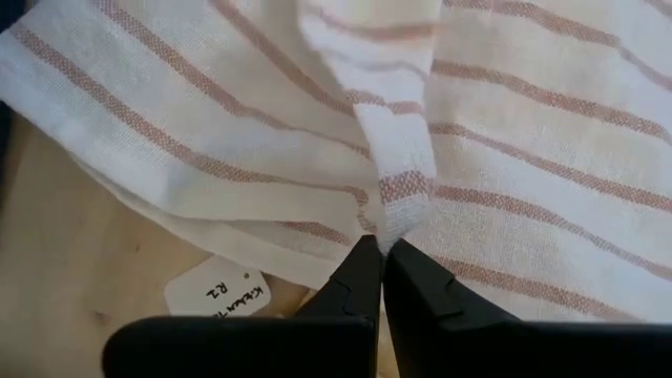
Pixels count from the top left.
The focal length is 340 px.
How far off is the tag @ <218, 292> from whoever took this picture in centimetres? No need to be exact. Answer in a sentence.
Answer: The z-distance from the camera to the tag @ <218, 292> is 17 centimetres.
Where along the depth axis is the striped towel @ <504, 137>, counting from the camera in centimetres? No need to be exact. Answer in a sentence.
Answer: The striped towel @ <504, 137> is at a depth of 16 centimetres.
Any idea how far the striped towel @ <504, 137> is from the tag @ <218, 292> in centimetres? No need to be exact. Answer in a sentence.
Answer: The Euclidean distance from the striped towel @ <504, 137> to the tag @ <218, 292> measures 16 centimetres.
